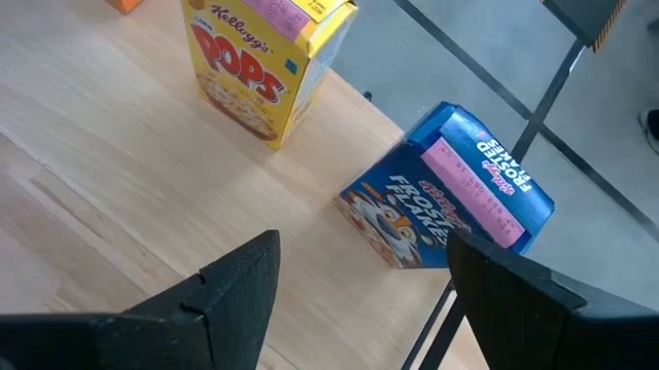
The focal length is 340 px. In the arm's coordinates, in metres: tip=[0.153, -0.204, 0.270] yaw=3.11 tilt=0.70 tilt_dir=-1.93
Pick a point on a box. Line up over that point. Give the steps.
Box: pixel (447, 183)
Spot straight below the gripper: (299, 266)
Offset right in the picture ~ 0.042 m
Offset up in the picture ~ 0.028 m
Picture right, in the arm's axes = (cos(yaw), sin(yaw)) = (cos(3.11), sin(3.11)) = (-1.000, 0.032)
Picture up, in the arm's axes = (-sin(yaw), cos(yaw)) = (-0.032, -1.000)
Move = offset right * picture right + offset up * picture up = 0.042 * (-1.000, 0.032) + 0.028 * (-0.032, -1.000) = (-0.043, -0.027) m
Goal = tip + move = (0.153, -0.204) + (-0.043, -0.027) = (0.110, -0.231) m
Length of the move = sqrt((-0.043)**2 + (-0.027)**2) = 0.051 m
Already lined up (within 0.02 m)? 0.051 >= 0.02, so no
